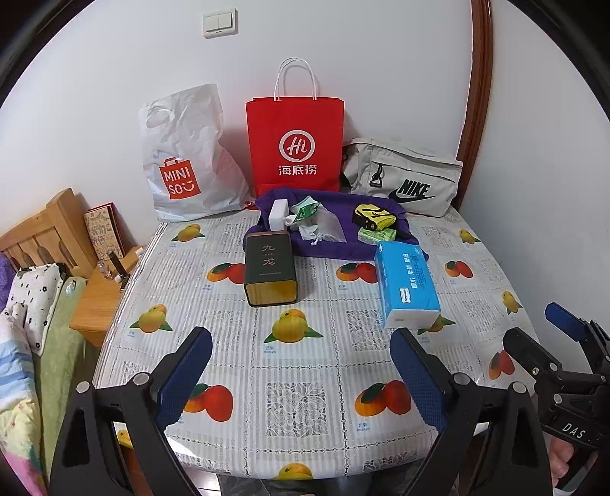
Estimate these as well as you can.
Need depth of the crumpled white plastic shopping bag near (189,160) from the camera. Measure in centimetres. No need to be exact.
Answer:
Maybe 42 cm.
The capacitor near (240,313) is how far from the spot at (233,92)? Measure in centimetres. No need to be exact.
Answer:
I don't see any capacitor in this image.
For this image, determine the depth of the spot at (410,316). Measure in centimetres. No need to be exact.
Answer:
I'd estimate 32 cm.
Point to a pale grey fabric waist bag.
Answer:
(403,177)
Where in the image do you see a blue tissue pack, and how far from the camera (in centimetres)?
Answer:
(408,284), 34 cm
